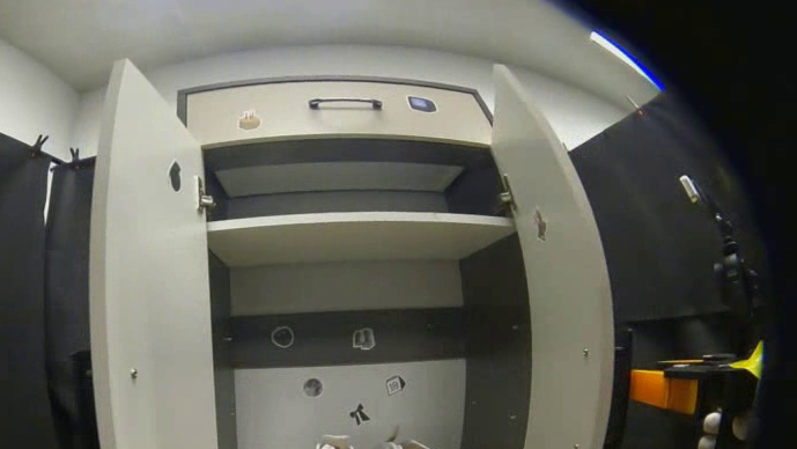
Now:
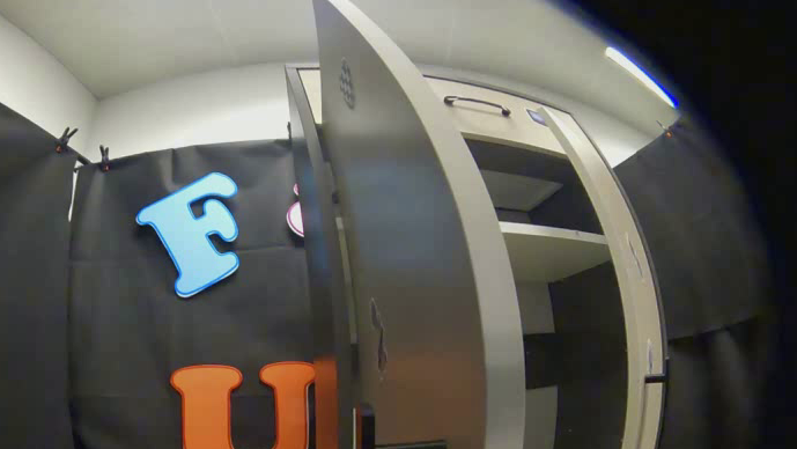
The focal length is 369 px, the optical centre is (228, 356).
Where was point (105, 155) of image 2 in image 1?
[76, 156]
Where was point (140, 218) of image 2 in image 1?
hidden
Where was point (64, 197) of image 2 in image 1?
[39, 196]
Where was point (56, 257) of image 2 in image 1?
[33, 249]
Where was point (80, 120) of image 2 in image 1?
[61, 118]
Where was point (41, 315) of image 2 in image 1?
[21, 298]
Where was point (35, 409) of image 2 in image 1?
[18, 373]
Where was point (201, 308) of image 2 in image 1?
hidden
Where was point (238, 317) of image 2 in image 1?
hidden
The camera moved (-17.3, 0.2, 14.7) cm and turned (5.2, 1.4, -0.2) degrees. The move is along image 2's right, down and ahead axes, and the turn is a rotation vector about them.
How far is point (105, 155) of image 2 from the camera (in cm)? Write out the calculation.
Match in image 1: (76, 156)
Lens distortion: too large to triangulate
Estimated depth: about 90.8 cm
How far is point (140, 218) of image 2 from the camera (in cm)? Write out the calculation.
Match in image 1: hidden, so can't triangulate
Estimated depth: about 89.1 cm
